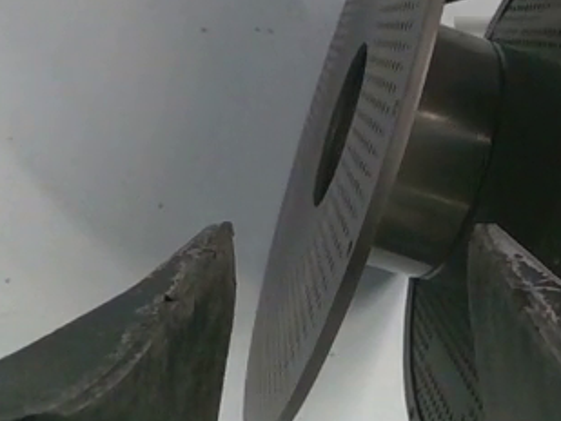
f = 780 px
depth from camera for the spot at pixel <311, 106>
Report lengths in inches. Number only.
12.7
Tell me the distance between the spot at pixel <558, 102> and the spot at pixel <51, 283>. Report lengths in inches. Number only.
8.5
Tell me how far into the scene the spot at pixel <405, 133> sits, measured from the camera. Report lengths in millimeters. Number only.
153
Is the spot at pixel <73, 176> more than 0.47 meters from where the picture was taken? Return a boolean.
false
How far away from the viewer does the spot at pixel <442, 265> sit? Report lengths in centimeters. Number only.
22.8
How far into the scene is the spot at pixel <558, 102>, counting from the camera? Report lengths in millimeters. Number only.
212
